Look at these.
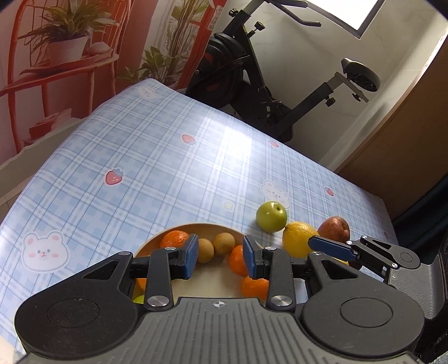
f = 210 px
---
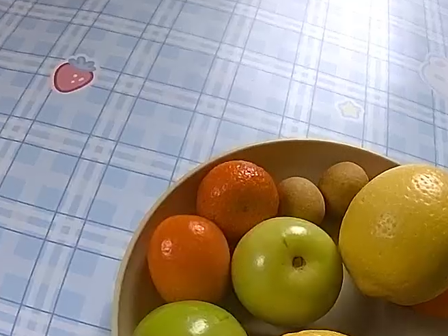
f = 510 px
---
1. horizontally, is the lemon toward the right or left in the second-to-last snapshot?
Right.
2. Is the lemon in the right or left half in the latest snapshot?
Right.
